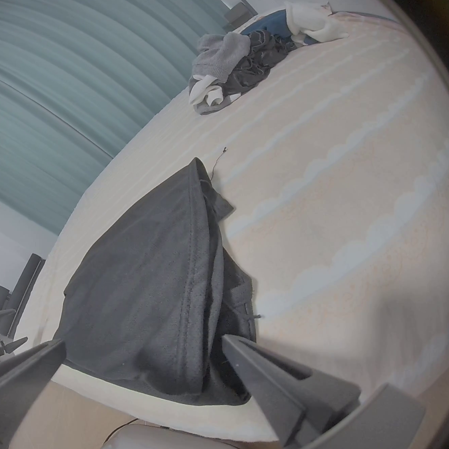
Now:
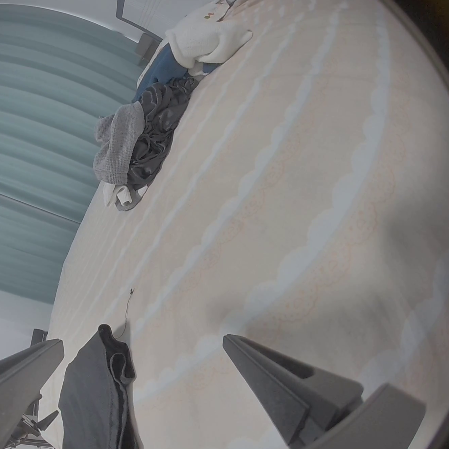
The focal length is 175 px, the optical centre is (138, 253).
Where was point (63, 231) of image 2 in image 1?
[94, 163]
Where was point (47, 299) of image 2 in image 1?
[53, 228]
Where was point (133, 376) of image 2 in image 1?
[231, 208]
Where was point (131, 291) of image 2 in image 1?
[224, 150]
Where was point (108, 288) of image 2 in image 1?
[176, 166]
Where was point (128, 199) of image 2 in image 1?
[219, 98]
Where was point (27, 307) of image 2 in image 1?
[33, 231]
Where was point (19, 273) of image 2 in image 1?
[35, 194]
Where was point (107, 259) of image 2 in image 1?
[174, 150]
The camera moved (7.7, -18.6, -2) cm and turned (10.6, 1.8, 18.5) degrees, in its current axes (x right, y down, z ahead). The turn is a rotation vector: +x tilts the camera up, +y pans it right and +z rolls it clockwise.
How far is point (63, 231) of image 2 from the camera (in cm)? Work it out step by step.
Same point in image 1: (94, 163)
Lens distortion: too large to triangulate
Estimated depth ≈ 183.9 cm
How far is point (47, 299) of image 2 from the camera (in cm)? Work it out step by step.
Same point in image 1: (53, 228)
Lens distortion: too large to triangulate
Estimated depth ≈ 252.8 cm
